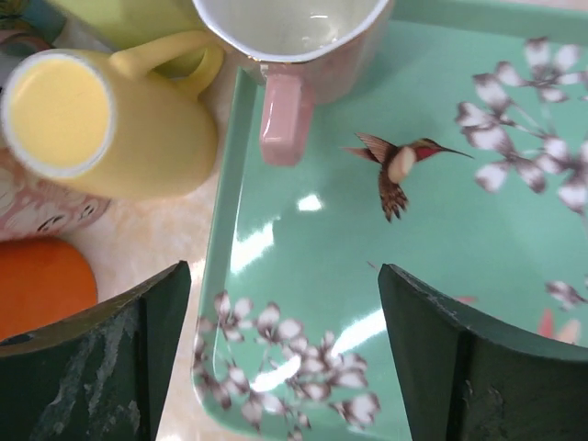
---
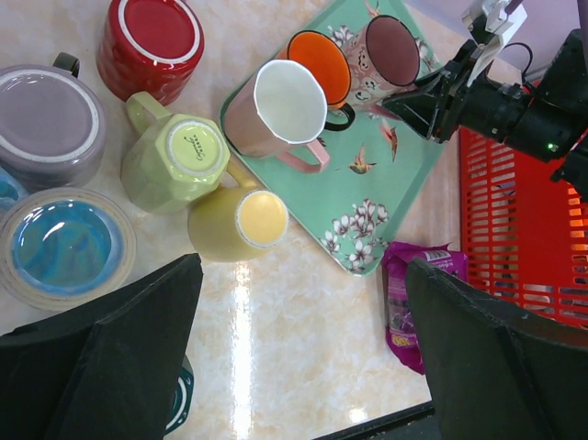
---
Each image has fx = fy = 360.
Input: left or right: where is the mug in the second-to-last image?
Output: left
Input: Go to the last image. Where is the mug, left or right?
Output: left
